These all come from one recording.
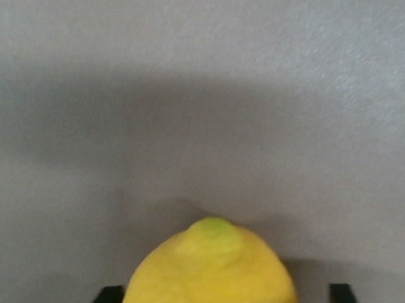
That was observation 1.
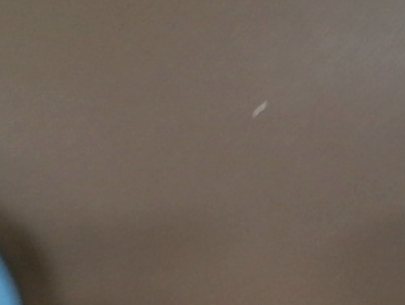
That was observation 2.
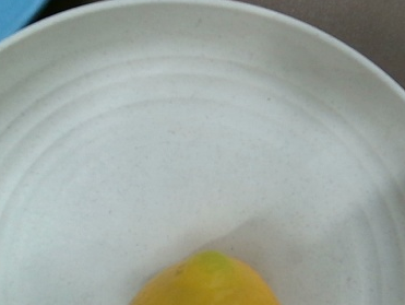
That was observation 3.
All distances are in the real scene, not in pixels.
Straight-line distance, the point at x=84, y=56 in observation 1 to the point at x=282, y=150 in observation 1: 0.08 m.
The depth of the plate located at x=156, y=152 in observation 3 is 0.16 m.
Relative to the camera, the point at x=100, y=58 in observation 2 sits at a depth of 0.32 m.
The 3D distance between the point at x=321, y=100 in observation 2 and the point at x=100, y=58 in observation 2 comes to 0.13 m.
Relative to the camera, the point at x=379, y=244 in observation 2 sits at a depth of 0.31 m.
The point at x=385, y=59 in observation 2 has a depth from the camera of 0.31 m.
